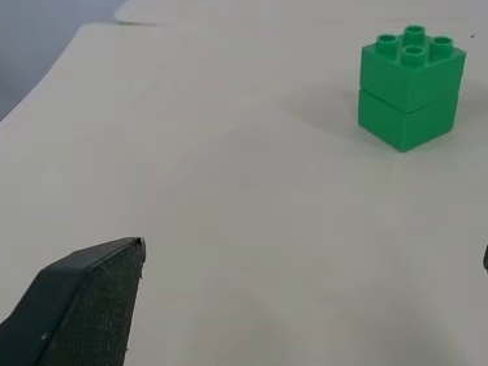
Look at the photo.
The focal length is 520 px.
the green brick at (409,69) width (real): 4.3 cm
